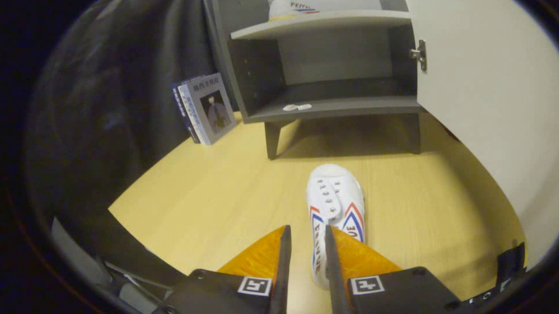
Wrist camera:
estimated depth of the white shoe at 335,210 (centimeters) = 22
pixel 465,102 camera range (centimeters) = 12
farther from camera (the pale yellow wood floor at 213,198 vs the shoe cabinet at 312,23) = pale yellow wood floor
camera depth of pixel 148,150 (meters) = 0.73
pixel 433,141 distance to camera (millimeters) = 358
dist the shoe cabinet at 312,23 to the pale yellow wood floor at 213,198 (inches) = 18
